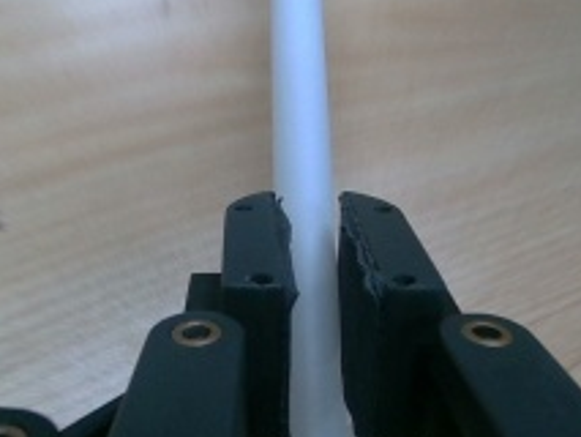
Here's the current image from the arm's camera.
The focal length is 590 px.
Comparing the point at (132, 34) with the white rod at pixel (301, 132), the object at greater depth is the point at (132, 34).
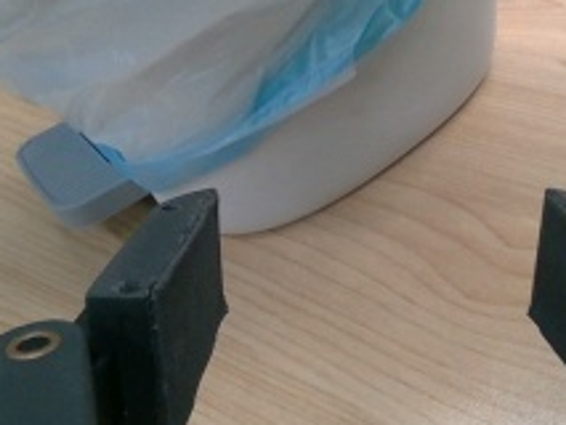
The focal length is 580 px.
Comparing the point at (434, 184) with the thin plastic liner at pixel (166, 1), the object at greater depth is the point at (434, 184).
